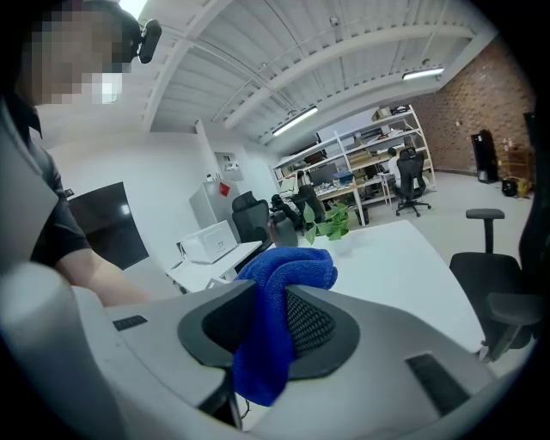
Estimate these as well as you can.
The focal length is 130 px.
What distance separates the spot at (175, 285) from the blue cloth at (289, 271), in meters? Reply in plain English.

A straight line from the spot at (175, 285) to the blue cloth at (289, 271) would be 1.83 m long.

Can you tell how far the spot at (260, 195) is from the camera, in meters? Reply in plain English.

In camera coordinates, the spot at (260, 195) has a depth of 2.81 m.

